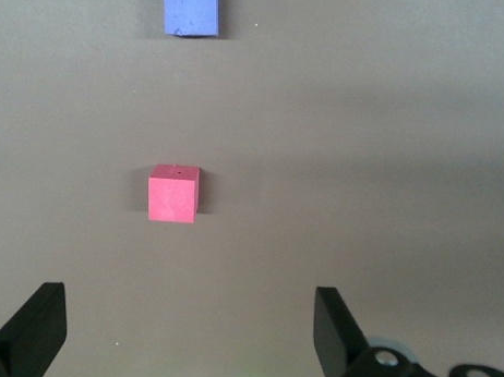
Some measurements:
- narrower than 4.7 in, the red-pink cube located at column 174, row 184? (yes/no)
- Yes.
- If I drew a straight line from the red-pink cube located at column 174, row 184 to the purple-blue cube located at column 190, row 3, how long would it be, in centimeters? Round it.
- ~22 cm.
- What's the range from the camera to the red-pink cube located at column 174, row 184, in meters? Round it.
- ~0.54 m.
